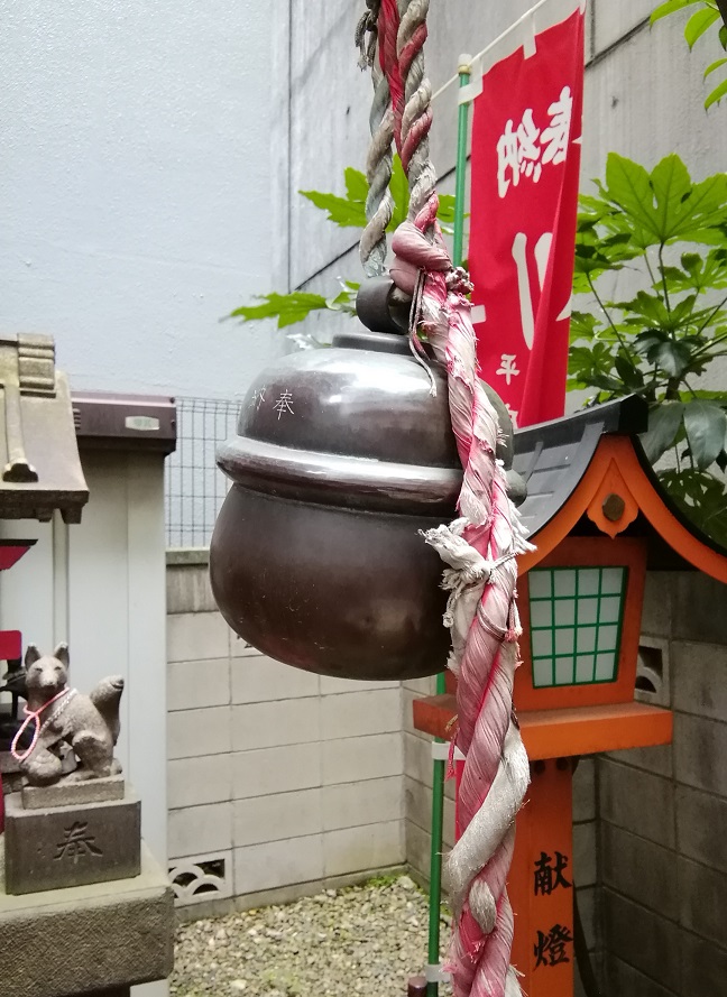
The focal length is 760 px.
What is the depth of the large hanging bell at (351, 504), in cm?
53.8
